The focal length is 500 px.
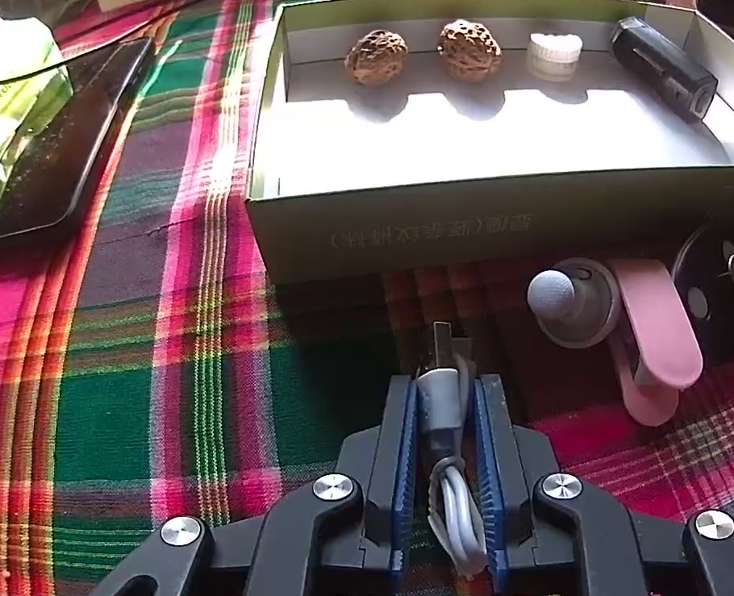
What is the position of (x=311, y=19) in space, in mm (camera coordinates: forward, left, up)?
(217, 31, 135)

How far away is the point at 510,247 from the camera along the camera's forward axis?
0.15 m

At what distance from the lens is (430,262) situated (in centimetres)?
15.2

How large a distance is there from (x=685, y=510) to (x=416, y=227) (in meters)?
0.11

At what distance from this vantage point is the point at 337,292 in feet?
0.51

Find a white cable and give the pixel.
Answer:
(456, 510)

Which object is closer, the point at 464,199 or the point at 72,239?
the point at 464,199

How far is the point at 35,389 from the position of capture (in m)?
0.14

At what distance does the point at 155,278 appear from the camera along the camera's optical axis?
0.16m

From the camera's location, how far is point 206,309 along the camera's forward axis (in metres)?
0.15

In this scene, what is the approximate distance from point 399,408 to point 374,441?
0.040ft

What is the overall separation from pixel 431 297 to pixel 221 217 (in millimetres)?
84

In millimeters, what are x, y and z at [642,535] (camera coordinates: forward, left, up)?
(65, -43, -40)

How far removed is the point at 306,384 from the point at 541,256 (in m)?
0.09

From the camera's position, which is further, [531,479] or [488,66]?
[488,66]

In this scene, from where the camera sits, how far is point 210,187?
18.8 centimetres

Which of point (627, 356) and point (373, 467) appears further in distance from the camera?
point (627, 356)

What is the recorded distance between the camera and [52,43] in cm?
24.4
